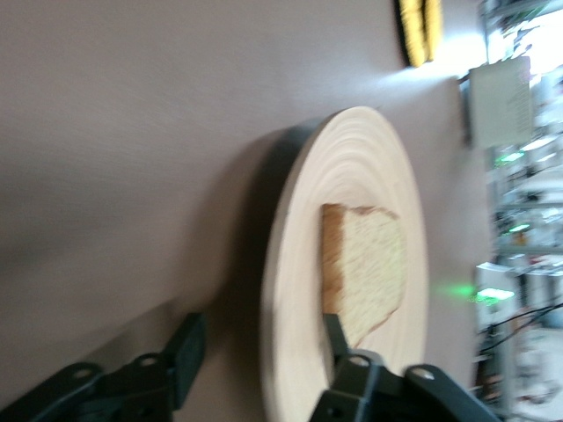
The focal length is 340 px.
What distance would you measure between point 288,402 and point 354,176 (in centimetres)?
18.6

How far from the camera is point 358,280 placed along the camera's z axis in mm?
276

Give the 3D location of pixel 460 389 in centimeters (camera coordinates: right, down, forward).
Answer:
(5.2, 5.2, 10.0)

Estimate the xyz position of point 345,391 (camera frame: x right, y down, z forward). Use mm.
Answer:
(17, 49, 94)

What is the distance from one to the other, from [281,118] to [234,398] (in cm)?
19.2

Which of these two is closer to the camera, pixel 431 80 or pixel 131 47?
pixel 131 47

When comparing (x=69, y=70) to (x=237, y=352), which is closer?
(x=69, y=70)

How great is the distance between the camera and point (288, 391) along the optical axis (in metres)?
0.20

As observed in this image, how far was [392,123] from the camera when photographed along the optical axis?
0.47 metres

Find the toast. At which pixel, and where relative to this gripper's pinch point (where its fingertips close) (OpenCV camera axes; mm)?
(370, 264), offset (86, -19, 133)

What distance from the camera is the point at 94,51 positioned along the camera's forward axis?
0.14 m

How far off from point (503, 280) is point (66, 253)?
1263 mm

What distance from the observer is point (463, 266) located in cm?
92.7

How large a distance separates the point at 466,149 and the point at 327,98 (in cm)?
91.4

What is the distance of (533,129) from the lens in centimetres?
94.2

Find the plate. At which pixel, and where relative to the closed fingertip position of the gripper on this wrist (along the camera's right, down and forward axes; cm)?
[352, 158], offset (6.7, -10.9, 11.9)

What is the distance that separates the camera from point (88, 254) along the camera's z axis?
0.14 meters

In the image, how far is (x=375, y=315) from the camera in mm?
303

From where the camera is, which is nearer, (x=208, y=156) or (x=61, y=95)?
(x=61, y=95)
